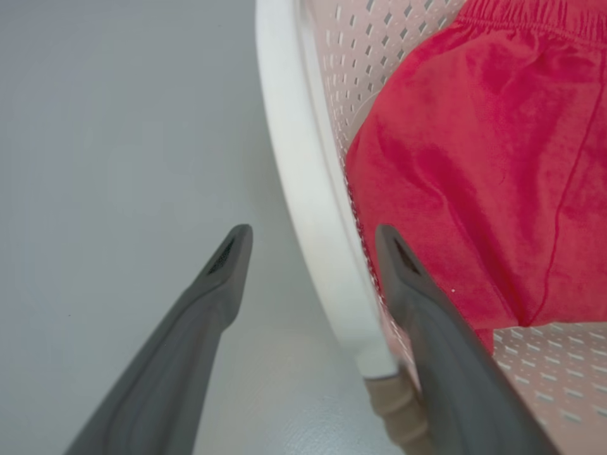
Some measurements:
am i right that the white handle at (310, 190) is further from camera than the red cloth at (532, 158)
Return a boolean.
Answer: false
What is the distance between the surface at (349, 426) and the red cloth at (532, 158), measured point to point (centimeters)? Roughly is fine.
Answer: 19
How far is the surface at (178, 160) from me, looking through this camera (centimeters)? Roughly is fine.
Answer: 24
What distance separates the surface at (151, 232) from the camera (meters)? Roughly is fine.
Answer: 0.23
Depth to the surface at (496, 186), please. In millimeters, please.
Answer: 149
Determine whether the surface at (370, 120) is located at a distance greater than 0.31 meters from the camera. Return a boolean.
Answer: false
